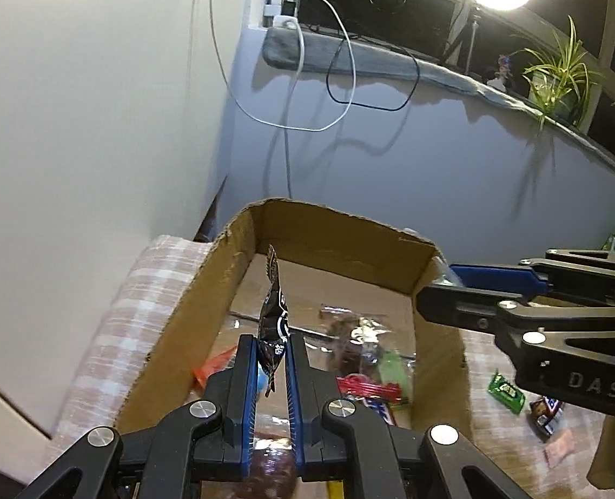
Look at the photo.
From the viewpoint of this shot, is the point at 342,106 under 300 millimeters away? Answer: no
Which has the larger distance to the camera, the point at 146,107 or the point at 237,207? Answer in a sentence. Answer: Of the point at 146,107 and the point at 237,207, the one with the larger depth is the point at 237,207.
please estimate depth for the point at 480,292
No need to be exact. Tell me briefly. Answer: The point at 480,292 sits 132 millimeters from the camera.
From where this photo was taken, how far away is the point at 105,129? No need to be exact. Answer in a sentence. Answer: In this image, the depth of the point at 105,129 is roughly 194 millimeters.
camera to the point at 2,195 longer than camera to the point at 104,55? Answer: no
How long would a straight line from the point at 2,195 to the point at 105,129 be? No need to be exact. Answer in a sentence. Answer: The straight-line distance between the point at 2,195 and the point at 105,129 is 106 millimeters.
